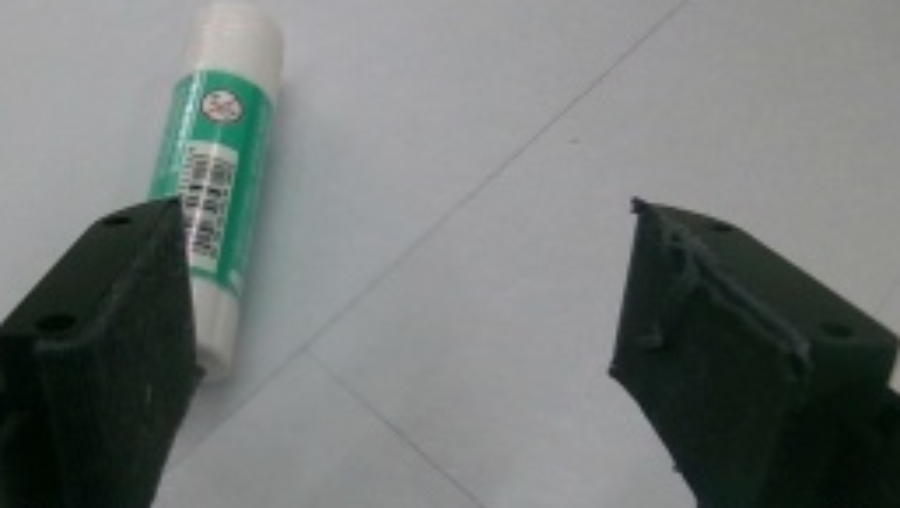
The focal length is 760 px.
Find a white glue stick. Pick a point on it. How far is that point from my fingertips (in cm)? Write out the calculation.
Where the fingertips would meet: at (390, 296), depth: about 10.8 cm
White glue stick: at (211, 162), depth: about 16.8 cm
Forward = object depth - fingertip depth = 16.8 - 10.8 = 6.0 cm
Right of the fingertips: about -3.7 cm
Down from the fingertips: about -3.2 cm
Distance = sqrt(forward^2 + right^2 + down^2) = sqrt(6.0^2 + (-3.7)^2 + (-3.2)^2) = 7.7 cm
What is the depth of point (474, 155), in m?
0.20
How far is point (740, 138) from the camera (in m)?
0.20
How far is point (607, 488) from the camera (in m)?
0.16
